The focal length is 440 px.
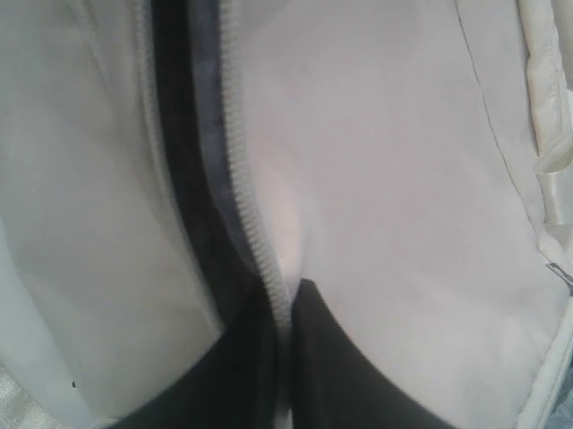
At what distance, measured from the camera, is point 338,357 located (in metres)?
0.080

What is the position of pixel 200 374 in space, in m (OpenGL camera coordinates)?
(-0.014, -0.029, -0.072)

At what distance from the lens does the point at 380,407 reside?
65 mm

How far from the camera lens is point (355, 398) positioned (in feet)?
0.220

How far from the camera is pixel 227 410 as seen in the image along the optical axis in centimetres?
6.2

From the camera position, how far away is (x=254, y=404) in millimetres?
64

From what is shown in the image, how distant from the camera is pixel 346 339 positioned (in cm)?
8.7

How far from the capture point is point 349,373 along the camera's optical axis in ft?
0.247

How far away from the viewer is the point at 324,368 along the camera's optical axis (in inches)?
2.99

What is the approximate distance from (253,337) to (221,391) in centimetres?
1.9

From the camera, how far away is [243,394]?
0.067m

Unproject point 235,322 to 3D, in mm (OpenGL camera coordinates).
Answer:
(-10, -26, -91)

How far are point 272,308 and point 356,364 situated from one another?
0.025 meters

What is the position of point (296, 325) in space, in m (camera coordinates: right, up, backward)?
(0.002, -0.027, -0.093)
